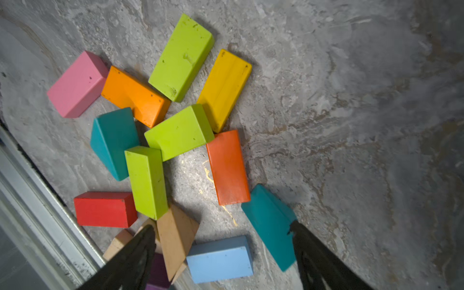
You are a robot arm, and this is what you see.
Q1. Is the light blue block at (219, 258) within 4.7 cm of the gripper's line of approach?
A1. nope

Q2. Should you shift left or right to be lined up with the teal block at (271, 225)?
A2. right

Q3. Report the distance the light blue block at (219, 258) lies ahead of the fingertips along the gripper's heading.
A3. 2.8 cm

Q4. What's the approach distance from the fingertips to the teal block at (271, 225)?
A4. 2.8 cm

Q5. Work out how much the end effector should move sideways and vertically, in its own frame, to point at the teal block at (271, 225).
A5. 3.7 cm right, 2.9 cm down

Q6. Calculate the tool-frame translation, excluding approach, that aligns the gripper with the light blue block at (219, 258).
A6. 0.6 cm left, 7.3 cm down

